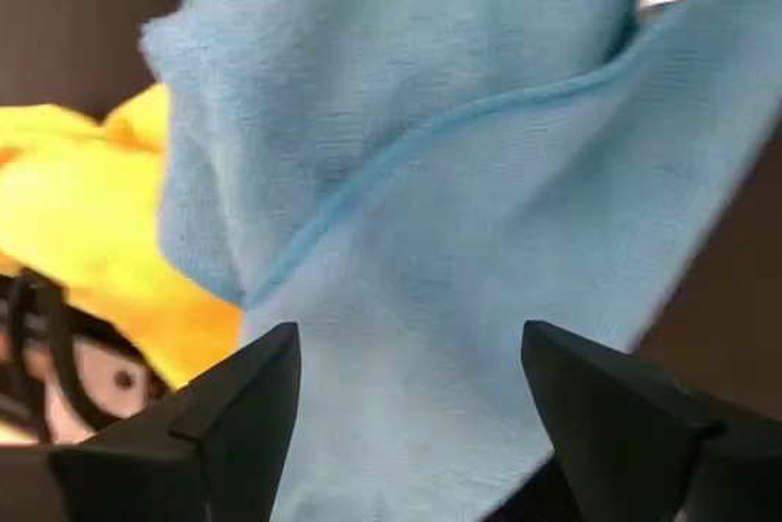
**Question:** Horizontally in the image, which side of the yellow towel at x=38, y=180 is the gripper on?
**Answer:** right

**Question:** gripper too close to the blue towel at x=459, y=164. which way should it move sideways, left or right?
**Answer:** left

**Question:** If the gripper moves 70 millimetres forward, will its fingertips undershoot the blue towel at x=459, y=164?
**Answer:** no

